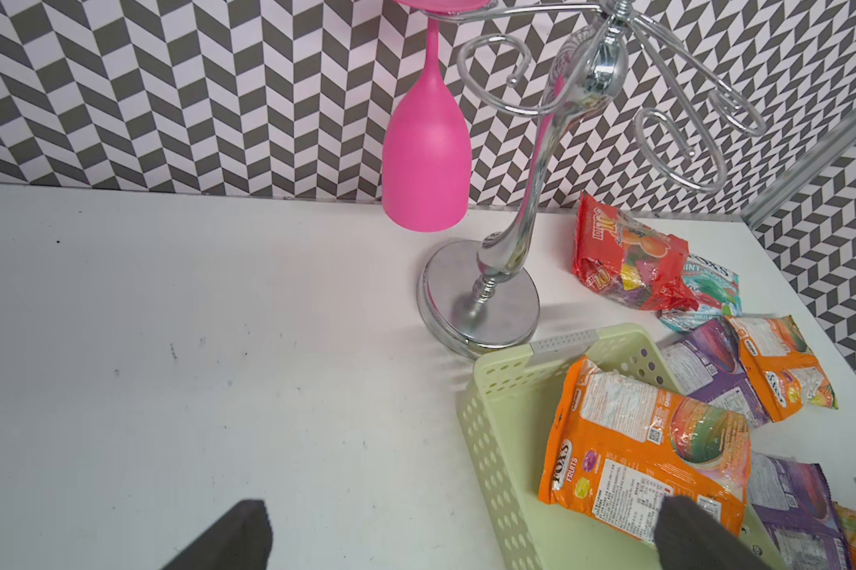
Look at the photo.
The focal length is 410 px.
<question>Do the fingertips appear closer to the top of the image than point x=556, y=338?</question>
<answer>No.</answer>
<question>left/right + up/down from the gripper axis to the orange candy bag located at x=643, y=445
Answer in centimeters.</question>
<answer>Right 18.3 centimeters; down 21.6 centimeters.</answer>
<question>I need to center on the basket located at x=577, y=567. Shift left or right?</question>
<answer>Right.</answer>
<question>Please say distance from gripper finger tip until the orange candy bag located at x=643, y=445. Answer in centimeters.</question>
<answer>Around 35.3 centimeters.</answer>
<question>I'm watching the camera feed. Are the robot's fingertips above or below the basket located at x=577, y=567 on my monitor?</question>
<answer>Above.</answer>
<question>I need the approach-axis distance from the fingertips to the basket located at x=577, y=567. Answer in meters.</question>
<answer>Around 0.155 meters.</answer>
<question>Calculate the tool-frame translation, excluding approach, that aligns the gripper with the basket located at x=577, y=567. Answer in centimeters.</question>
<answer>Right 11.7 centimeters; down 29.5 centimeters.</answer>
